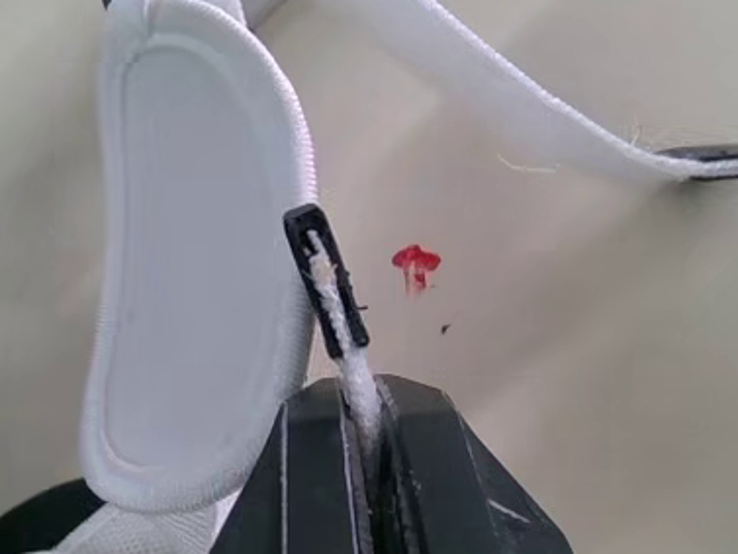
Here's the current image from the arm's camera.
The camera sees the surface at <507, 331> at a depth of 0.159 metres.
Between the surface at <231, 12> and the surface at <410, 423>, the more distant from the lens is the surface at <231, 12>.
Checking the surface at <484, 306> against the surface at <372, 402>, the one with less depth is the surface at <372, 402>.
Measured from the camera, the surface at <506, 476> is 0.074 metres away.
From the lens, the surface at <267, 449> is about 0.077 metres away.
